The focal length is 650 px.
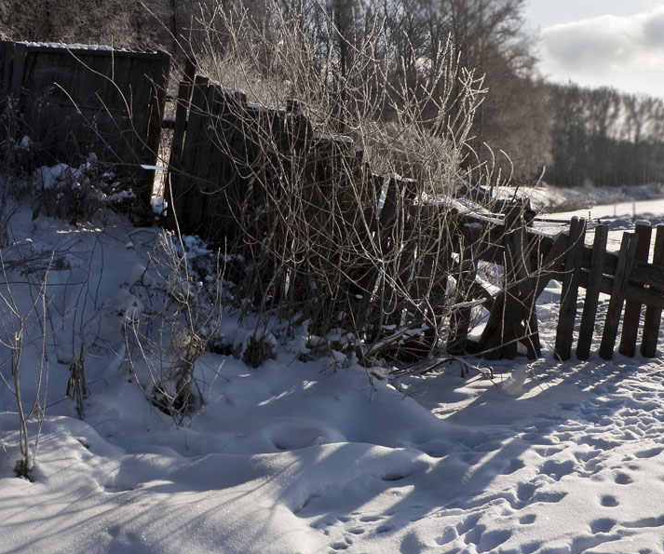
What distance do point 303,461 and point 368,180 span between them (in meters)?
2.08

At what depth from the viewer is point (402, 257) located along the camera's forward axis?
4874mm

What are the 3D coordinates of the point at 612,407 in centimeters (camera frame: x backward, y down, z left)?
(-454, 92, -198)

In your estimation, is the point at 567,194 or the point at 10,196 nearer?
the point at 10,196

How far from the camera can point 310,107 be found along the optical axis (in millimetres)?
4563

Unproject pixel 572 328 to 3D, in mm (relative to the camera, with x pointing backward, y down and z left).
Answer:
(-5672, 449, -2114)

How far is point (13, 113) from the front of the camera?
6.33 metres

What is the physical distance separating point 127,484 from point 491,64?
29365 mm

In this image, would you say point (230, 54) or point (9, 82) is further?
point (9, 82)

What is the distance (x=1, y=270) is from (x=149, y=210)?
153cm

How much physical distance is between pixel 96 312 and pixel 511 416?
9.60ft

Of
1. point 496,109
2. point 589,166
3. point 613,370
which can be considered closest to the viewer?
point 613,370

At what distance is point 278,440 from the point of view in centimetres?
383

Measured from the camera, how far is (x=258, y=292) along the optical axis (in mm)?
5171

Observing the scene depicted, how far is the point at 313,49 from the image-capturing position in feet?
14.7

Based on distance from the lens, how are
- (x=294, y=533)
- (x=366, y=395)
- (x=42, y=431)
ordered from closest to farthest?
1. (x=294, y=533)
2. (x=42, y=431)
3. (x=366, y=395)

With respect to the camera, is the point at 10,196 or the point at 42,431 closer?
the point at 42,431

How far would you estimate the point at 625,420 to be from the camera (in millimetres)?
4286

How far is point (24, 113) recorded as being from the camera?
665 centimetres

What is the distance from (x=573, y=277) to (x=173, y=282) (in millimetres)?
3331

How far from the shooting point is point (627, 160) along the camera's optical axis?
65.6 meters

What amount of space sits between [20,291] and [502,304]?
12.4ft

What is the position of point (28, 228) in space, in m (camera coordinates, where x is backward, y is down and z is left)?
(-5.30, -0.39, 2.46)
